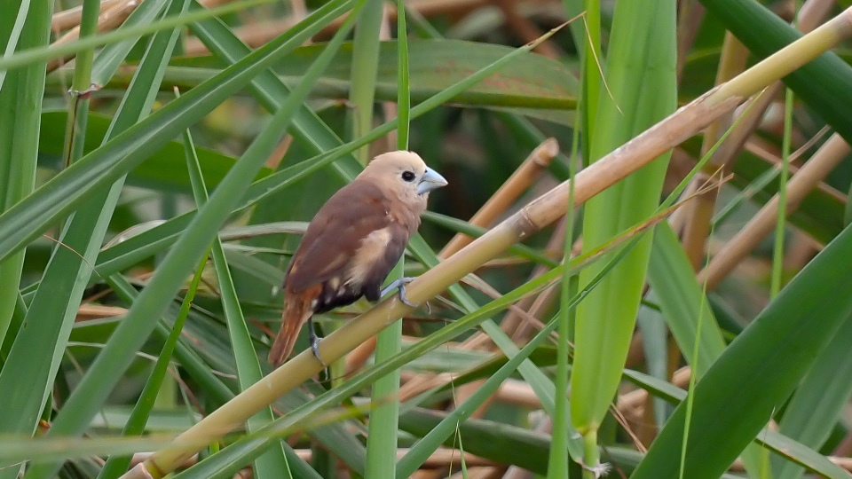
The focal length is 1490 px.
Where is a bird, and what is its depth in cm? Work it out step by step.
Position in the image: (355, 244)
Opposite edges: (268, 359), (419, 155)
Apparent span = sqrt((419 - 268)^2 + (359 - 155)^2) = 254 px
Actual span ≈ 10.0 cm
Distance from the camera = focal length * actual span / apparent span = 1490 * 10.0 / 254 = 58.7 cm
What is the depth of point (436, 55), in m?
0.714
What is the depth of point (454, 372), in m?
0.634
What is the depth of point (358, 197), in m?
0.595
